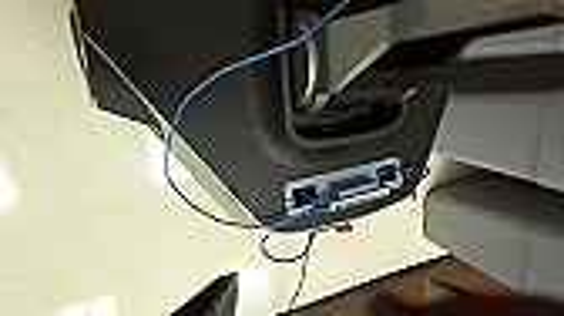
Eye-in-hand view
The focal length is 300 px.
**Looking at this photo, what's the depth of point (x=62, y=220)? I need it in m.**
It's 0.641 meters away.

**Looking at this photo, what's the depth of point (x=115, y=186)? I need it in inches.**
Its depth is about 26.2 inches.

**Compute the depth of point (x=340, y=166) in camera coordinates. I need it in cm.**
Estimated at 47.5 centimeters.

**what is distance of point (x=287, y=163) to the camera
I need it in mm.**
Close to 431 millimeters.

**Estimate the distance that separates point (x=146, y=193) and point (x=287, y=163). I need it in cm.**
About 41.5 centimeters apart.

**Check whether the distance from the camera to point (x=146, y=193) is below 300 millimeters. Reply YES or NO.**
NO

